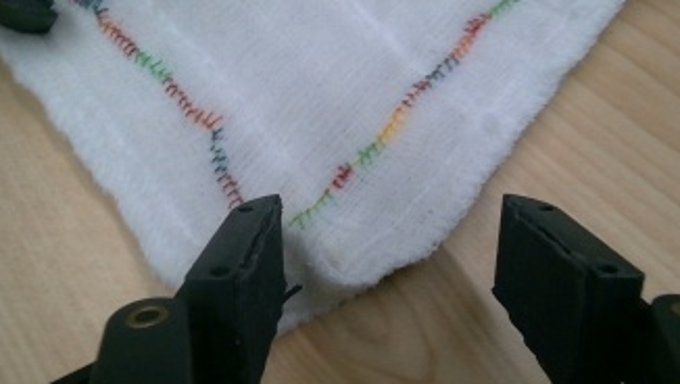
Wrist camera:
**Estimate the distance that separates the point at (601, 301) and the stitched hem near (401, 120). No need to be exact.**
71 mm.

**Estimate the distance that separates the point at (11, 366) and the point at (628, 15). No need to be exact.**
207 mm.

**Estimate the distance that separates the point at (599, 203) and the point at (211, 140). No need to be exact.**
105 mm.

